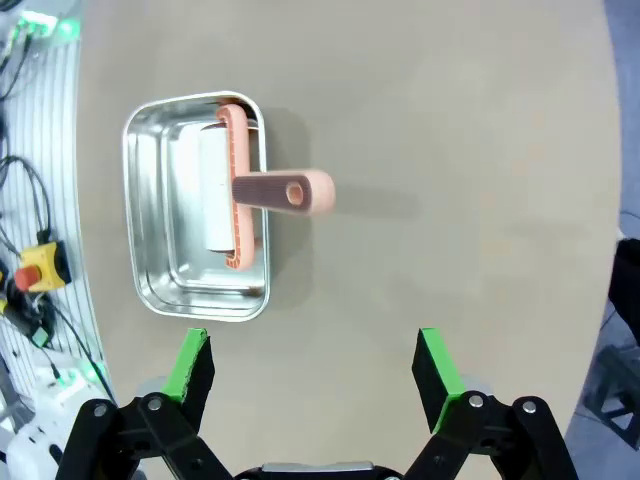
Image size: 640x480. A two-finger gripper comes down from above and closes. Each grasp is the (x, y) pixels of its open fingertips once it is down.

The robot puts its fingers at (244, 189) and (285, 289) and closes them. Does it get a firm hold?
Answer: No

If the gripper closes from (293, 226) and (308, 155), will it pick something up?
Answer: Yes

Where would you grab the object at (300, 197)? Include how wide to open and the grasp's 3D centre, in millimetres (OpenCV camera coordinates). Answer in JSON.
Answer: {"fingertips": [[284, 161], [287, 221]], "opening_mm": 36, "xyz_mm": [-21, -32, 212]}

